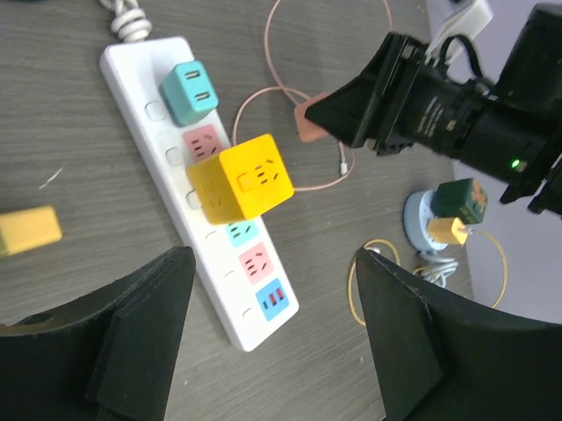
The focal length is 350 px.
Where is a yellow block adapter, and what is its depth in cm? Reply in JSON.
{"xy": [242, 181], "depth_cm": 27.1}
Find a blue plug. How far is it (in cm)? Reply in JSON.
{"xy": [188, 92], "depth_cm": 26.7}
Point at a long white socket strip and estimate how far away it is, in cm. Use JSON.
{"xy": [135, 67], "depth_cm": 28.9}
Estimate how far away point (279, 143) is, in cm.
41.5
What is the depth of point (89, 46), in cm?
29.6
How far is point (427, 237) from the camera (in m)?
0.538
